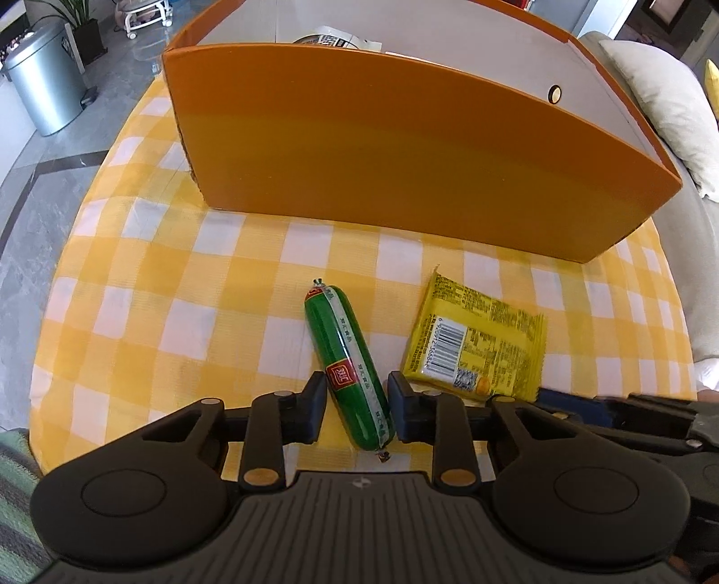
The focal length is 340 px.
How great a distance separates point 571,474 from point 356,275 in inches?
6.13

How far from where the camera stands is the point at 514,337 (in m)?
0.181

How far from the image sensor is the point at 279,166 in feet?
0.522

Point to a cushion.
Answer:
(651, 90)

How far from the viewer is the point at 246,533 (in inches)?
1.71

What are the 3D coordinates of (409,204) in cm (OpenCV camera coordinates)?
(2.7, -5.4, 18.4)

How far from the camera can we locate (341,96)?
0.119m

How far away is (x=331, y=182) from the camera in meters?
0.170

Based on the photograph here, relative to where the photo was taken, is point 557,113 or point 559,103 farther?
point 559,103

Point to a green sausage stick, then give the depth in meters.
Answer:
(341,351), 0.155 meters

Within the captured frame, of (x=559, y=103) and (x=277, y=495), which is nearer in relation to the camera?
(x=277, y=495)

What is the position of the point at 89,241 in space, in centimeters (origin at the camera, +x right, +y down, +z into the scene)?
(-18.7, -4.0, 17.2)

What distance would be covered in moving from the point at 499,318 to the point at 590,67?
25.7 centimetres

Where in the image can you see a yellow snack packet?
(485, 341)

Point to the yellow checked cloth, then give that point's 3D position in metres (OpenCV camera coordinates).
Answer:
(134, 314), at (-0.131, 0.009, 0.162)

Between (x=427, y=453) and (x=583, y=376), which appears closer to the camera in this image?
(x=427, y=453)

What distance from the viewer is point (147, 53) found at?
904 millimetres

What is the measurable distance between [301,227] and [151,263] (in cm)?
9.7

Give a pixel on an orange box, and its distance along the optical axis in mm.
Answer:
(404,157), 150 mm

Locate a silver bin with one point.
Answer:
[45, 90]

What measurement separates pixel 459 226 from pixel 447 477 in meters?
0.169

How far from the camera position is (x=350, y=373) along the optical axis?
0.498 feet

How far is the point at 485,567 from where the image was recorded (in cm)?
3.7
